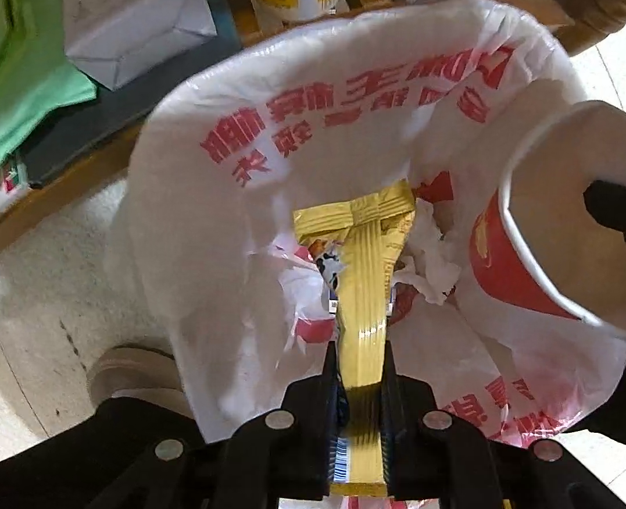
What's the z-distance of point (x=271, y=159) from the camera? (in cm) 21.6 centimetres
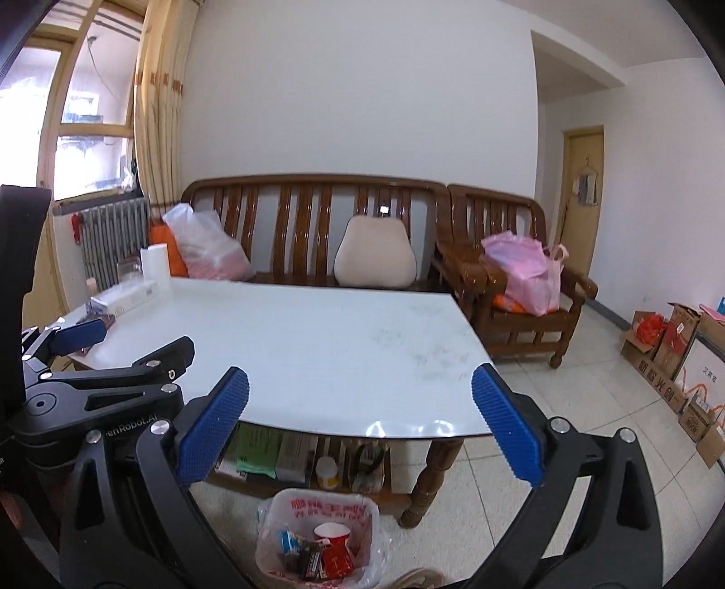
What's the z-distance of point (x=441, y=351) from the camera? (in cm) 49.1 centimetres
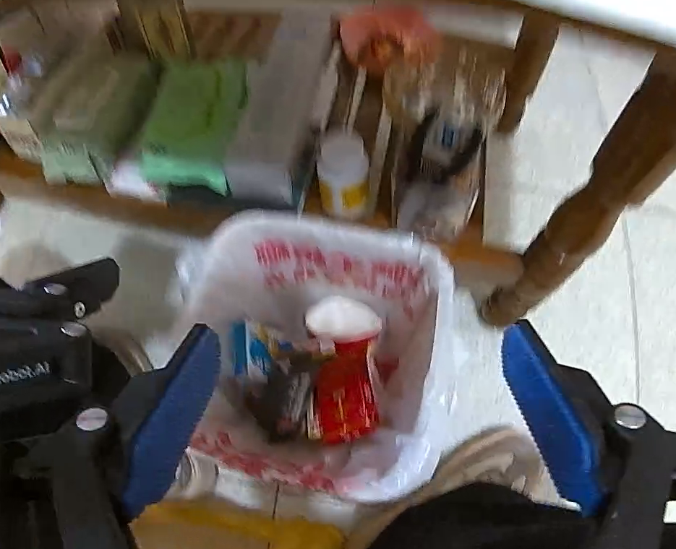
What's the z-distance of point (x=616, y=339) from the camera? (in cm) 57.1 centimetres
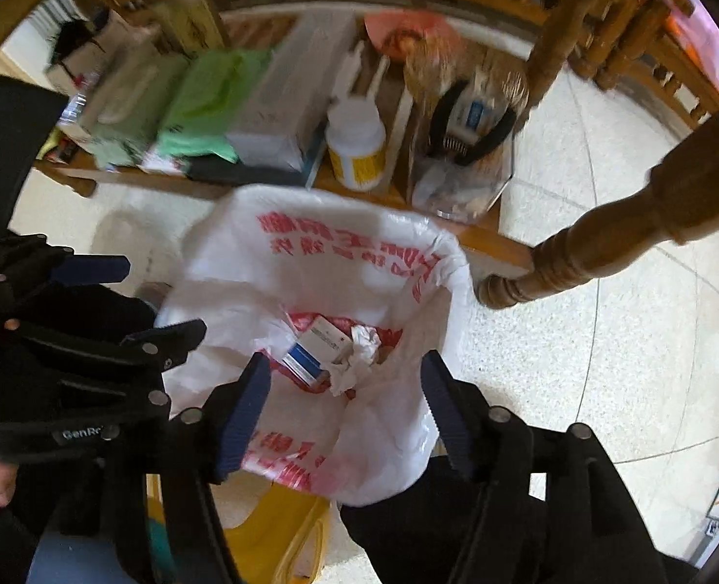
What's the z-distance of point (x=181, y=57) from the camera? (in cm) 26.0 centimetres
